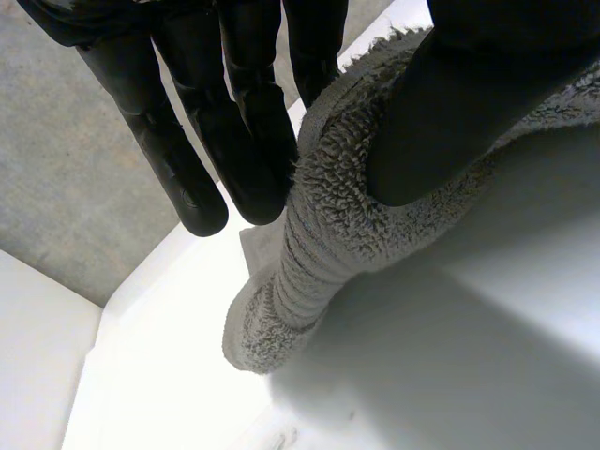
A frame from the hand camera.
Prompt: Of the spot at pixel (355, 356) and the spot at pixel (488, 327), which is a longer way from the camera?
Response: The spot at pixel (355, 356).

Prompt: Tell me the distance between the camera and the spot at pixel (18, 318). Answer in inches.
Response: 20.6 inches.

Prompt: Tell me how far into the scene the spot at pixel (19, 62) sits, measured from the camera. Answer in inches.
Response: 22.2 inches.

